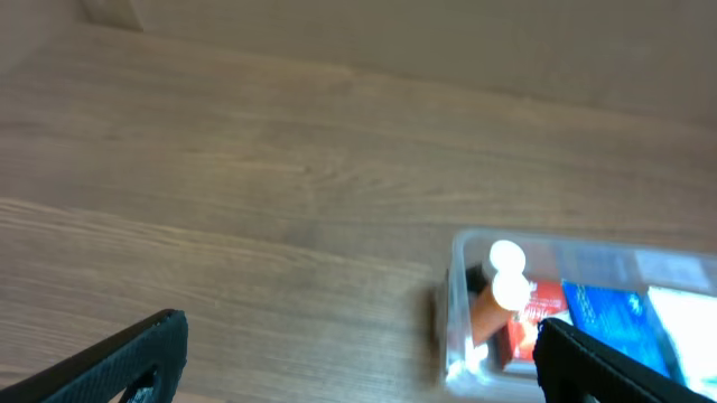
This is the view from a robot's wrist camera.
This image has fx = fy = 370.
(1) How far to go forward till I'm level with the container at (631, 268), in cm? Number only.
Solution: 21.9
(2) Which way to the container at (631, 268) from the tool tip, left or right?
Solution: right
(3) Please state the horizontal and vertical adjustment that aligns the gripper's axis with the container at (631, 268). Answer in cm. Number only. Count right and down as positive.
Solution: (26.6, 14.1)
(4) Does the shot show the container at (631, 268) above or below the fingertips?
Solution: above
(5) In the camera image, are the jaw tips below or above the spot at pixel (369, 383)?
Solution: above
